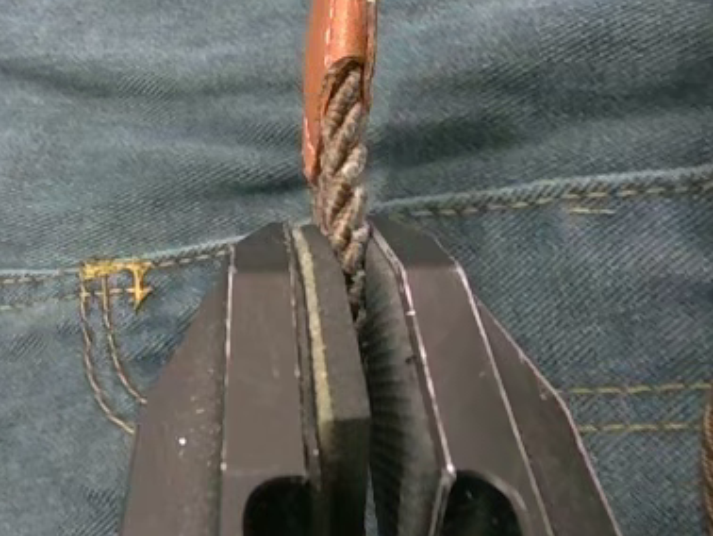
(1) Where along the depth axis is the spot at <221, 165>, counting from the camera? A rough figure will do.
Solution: about 160 mm
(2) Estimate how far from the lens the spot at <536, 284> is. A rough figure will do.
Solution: about 130 mm
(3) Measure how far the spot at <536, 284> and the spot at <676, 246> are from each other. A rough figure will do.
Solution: about 23 mm
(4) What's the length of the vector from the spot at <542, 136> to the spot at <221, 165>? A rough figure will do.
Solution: about 68 mm
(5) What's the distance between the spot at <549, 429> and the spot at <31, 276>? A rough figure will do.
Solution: about 138 mm
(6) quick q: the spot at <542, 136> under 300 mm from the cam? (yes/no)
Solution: yes
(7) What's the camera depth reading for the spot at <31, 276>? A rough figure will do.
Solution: about 167 mm
